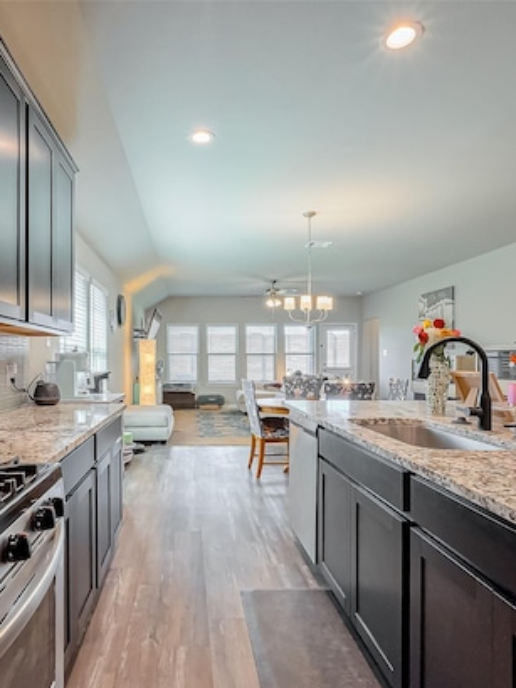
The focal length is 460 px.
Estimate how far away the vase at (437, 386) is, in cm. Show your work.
Edges: (441, 357), (434, 416)
Real size ~ 30.1 cm
Size in pixels = sqrt((441 - 434)**2 + (416 - 357)**2) = 59 px
Distance from the camera = focal length * real size / size in pixels = 460 * 30.1 / 59 = 234.7 cm
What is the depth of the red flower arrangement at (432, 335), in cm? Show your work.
Edges: (414, 360), (459, 331)
Real size ~ 26.3 cm
Size in pixels = sqrt((459 - 414)**2 + (360 - 331)**2) = 54 px
Distance from the camera = focal length * real size / size in pixels = 460 * 26.3 / 54 = 224.0 cm
